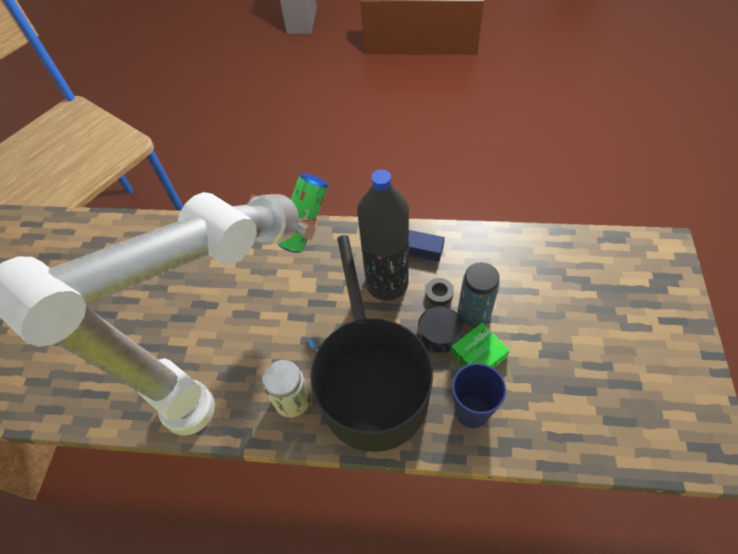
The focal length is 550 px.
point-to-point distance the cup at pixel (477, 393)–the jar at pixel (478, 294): 176 mm
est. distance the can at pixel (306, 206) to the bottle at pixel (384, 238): 145 mm
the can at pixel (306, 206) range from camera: 937 mm
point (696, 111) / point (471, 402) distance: 1971 mm
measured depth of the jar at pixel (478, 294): 951 mm
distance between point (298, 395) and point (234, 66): 2139 mm
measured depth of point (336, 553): 1457 mm
